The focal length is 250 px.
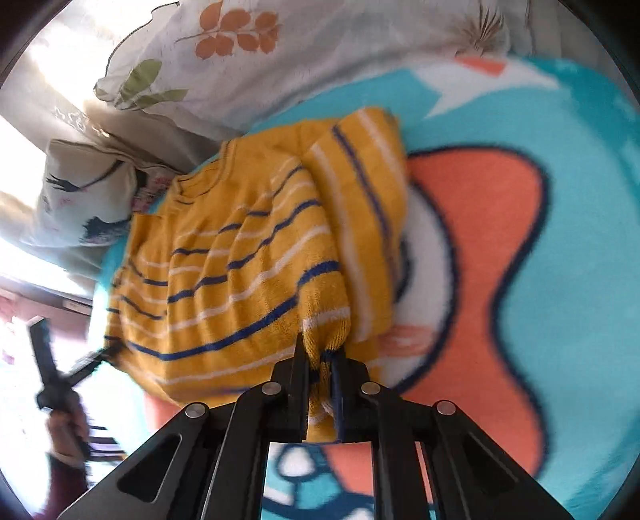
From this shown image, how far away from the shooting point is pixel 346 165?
0.135 meters

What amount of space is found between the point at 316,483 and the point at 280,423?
4.16 inches

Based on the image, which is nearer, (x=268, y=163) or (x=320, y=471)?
(x=320, y=471)

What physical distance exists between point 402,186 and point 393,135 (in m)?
0.036

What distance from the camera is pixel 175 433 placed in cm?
5.0

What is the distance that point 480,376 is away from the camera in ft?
0.311

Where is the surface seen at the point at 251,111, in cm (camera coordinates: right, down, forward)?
(-7.2, -18.1, 22.2)

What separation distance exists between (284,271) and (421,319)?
0.077 meters

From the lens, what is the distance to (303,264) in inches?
4.58

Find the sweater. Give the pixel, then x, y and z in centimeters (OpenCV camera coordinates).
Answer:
(240, 259), at (-5.2, -1.1, 16.5)

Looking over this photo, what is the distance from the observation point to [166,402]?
215 mm

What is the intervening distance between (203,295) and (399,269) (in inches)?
5.31

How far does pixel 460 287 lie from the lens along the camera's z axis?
0.112m

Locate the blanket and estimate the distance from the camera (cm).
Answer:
(480, 259), 10.9 cm

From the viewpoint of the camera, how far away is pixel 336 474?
0.375ft

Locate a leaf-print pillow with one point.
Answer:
(280, 60)

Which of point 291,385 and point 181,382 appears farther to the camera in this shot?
point 181,382

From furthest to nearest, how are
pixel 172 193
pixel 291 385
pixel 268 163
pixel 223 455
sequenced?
pixel 172 193
pixel 268 163
pixel 291 385
pixel 223 455

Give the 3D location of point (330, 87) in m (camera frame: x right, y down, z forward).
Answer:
(0.014, -0.186, 0.191)

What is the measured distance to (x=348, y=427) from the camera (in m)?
0.063
